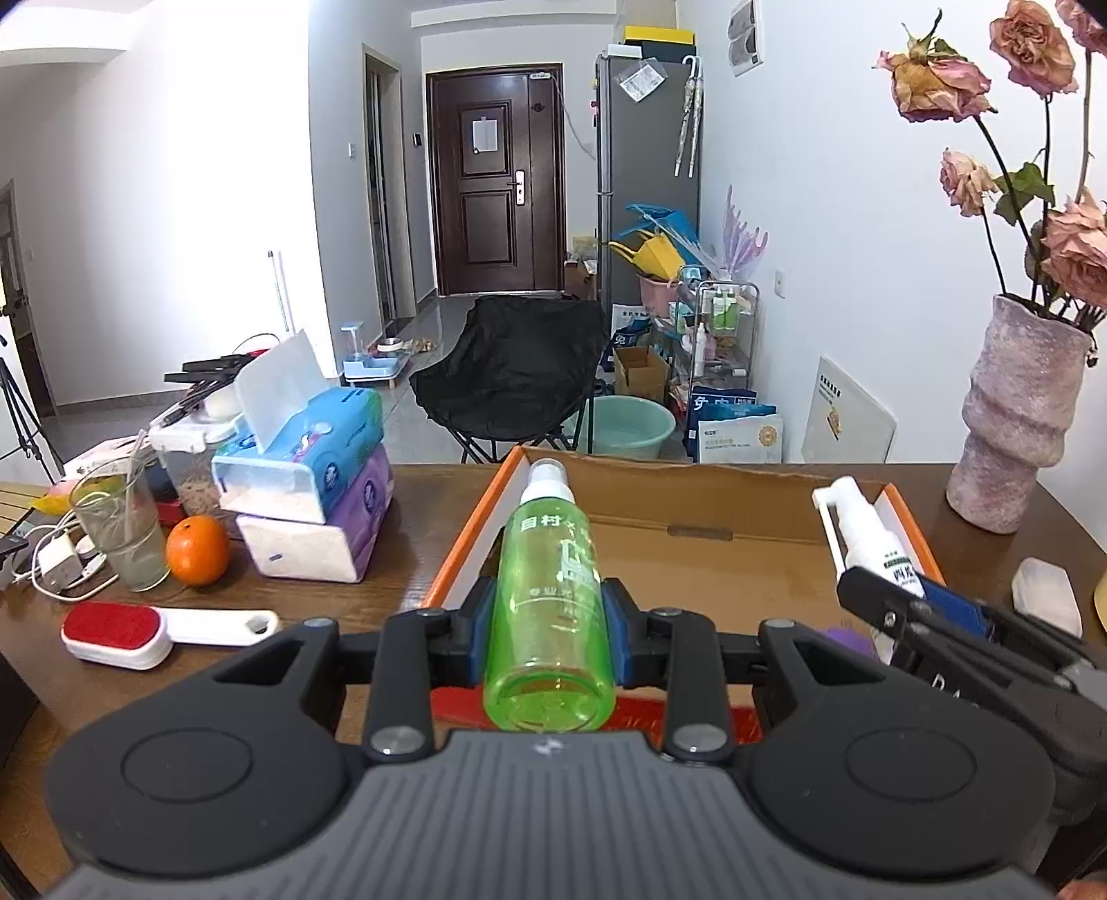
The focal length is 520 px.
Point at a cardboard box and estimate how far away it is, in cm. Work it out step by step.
Pixel: (640, 370)
Endpoints: (616, 375), (668, 375)
Span in the image = 668 - 616 = 52 px
True span ≈ 22.6 cm
Distance = focal length · true span / span in the image = 520 · 22.6 / 52 = 226.0 cm
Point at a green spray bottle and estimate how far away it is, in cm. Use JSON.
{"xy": [547, 676], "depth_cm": 10.3}
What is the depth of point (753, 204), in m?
1.787
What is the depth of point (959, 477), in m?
0.446
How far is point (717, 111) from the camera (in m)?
2.060
